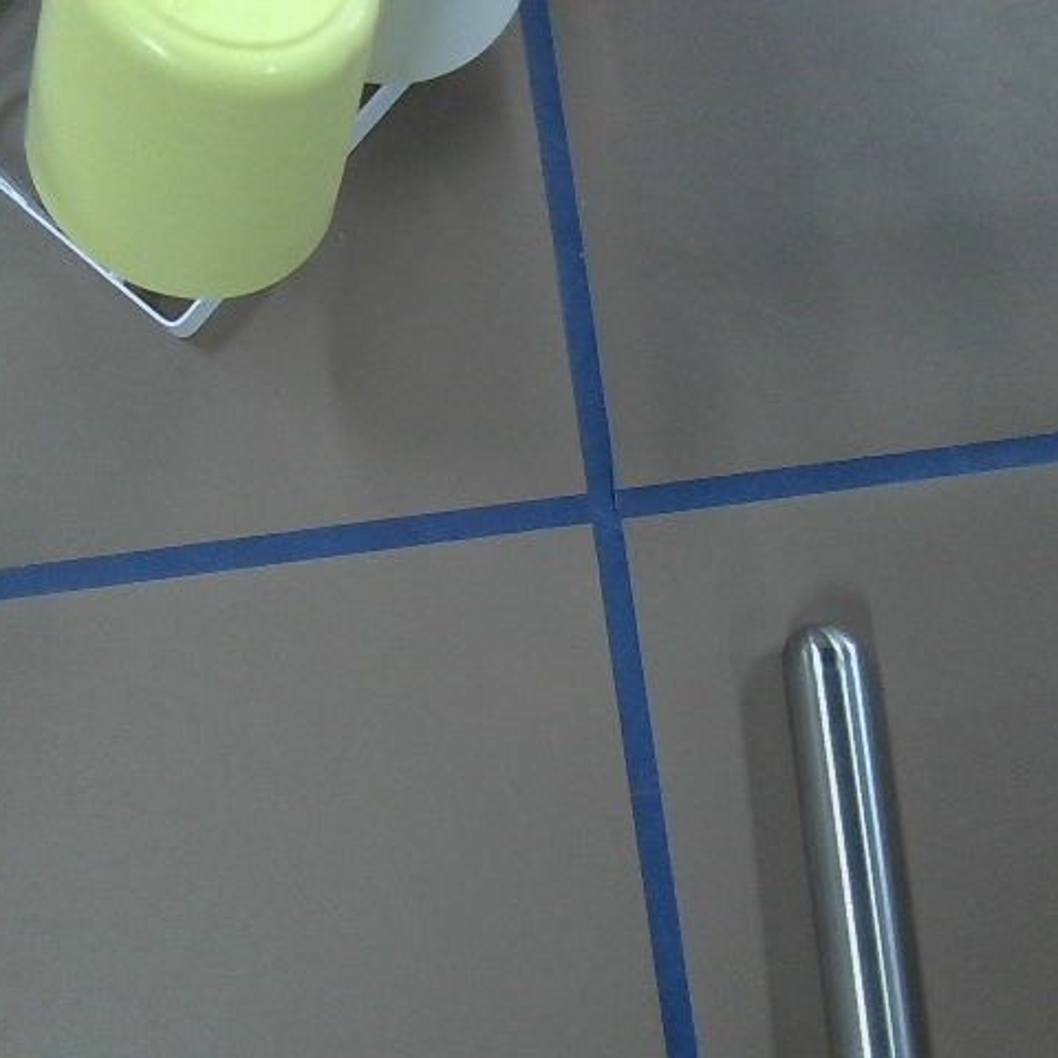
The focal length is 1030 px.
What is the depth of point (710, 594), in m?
0.334
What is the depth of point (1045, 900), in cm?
33.1
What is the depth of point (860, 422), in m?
0.340
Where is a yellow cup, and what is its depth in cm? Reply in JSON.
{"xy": [188, 133], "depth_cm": 19.7}
